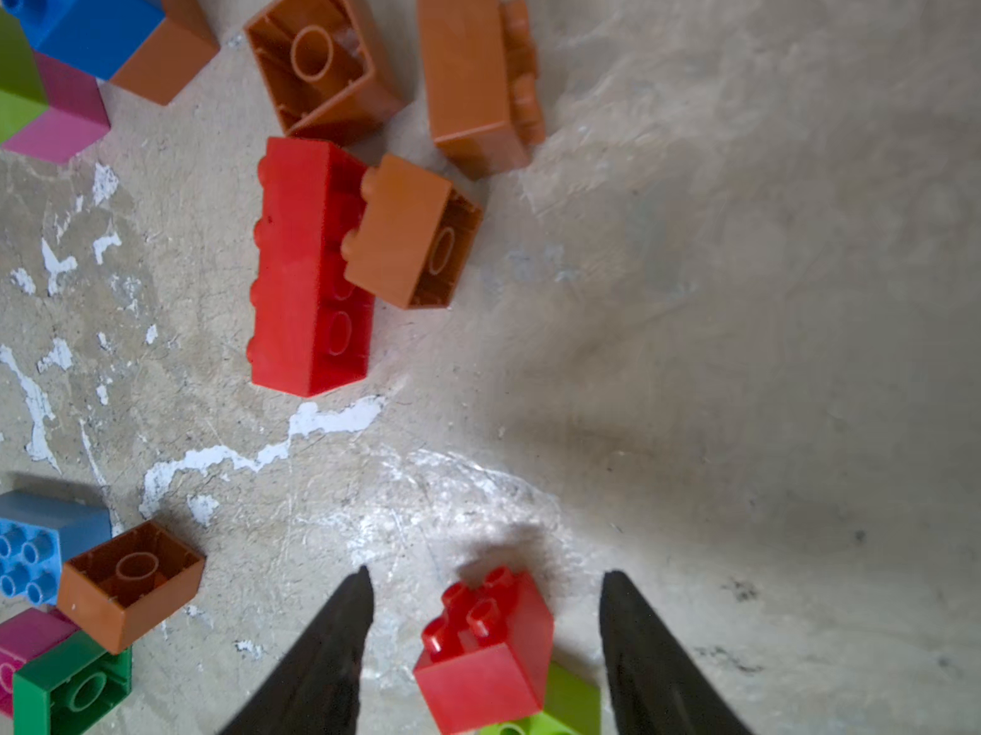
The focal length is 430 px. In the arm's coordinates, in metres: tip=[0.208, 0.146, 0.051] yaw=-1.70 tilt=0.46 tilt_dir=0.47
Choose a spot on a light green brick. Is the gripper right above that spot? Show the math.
Light green brick: at (569, 698)
Where the gripper would land: (521, 509)
Gap right in the image ≈ 0.018 m
Gap up in the image ≈ -0.052 m
Image right, in the arm's axes = (cos(yaw), sin(yaw)) = (cos(-1.70), sin(-1.70)) = (-0.129, -0.992)
Image up, in the arm's axes = (-sin(yaw), cos(yaw)) = (0.992, -0.129)
Move = gap right × image right + gap up × image up = 0.018 × (-0.129, -0.992) + (-0.052) × (0.992, -0.129) = (-0.054, -0.011) m
Target = tip + move = (0.208, 0.146) + (-0.054, -0.011) = (0.154, 0.135) m
Distance to move = √((-0.054)² + (-0.011)²) = 0.055 m
Lined up (within 0.02 m)? 0.055 ≥ 0.02, so no
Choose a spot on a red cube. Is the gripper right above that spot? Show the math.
Red cube: at (485, 653)
Where the gripper would land: (521, 509)
Gap right in the image ≈ -0.003 m
Gap up in the image ≈ -0.025 m
Image right, in the arm's axes = (cos(yaw), sin(yaw)) = (cos(-1.70), sin(-1.70)) = (-0.129, -0.992)
Image up, in the arm's axes = (-sin(yaw), cos(yaw)) = (0.992, -0.129)
Move = gap right × image right + gap up × image up = -0.003 × (-0.129, -0.992) + (-0.025) × (0.992, -0.129) = (-0.024, 0.006) m
Target = tip + move = (0.208, 0.146) + (-0.024, 0.006) = (0.184, 0.152) m
Distance to move = √((-0.024)² + 0.006²) = 0.025 m
Lined up (within 0.02 m)? 0.025 ≥ 0.02, so no
